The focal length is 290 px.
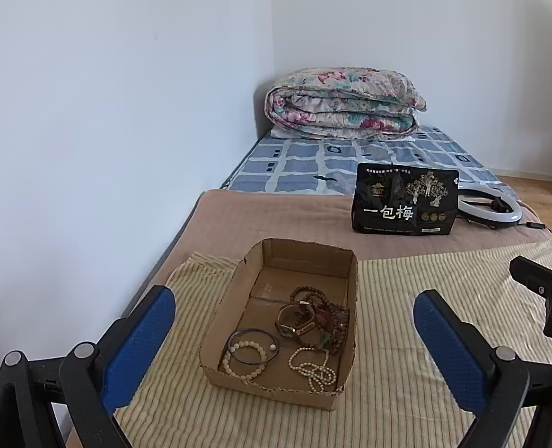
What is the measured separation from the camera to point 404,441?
246 mm

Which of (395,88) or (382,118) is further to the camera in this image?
(382,118)

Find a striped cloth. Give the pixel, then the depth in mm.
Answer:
(395, 406), 292 mm

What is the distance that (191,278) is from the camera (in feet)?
1.68

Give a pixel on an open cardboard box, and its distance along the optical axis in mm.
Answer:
(239, 288), 436 mm

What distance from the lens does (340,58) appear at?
149.7 centimetres

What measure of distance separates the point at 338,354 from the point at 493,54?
2.03 meters

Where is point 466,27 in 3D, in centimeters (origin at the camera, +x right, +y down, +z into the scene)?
(117.6, -121.5, 121.1)

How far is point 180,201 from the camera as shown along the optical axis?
0.66 meters

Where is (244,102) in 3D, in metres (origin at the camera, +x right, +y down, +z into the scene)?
(-0.129, -0.483, 1.094)

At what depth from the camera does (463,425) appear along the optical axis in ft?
0.79

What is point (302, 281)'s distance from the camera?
49.2 centimetres

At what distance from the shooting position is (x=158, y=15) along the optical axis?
441 mm

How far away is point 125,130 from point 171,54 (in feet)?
0.75

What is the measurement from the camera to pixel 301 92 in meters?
1.18

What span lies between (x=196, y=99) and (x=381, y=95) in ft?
2.74

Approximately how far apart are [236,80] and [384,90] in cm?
64.1

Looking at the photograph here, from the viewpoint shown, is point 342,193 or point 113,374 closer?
point 113,374

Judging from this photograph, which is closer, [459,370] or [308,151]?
[459,370]
